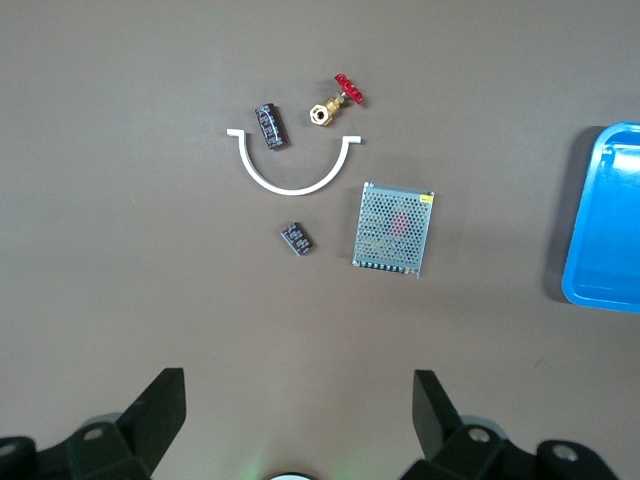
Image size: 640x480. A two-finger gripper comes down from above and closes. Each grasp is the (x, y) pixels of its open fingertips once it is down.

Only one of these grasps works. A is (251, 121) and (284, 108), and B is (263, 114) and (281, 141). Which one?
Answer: A

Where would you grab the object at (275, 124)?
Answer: [[258, 133], [287, 122]]

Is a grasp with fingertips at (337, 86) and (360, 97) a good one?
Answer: No

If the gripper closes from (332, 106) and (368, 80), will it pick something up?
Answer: Yes

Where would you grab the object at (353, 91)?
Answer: [[339, 100], [358, 82]]

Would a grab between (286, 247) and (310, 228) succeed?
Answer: Yes

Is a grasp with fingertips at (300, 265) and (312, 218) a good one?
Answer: Yes

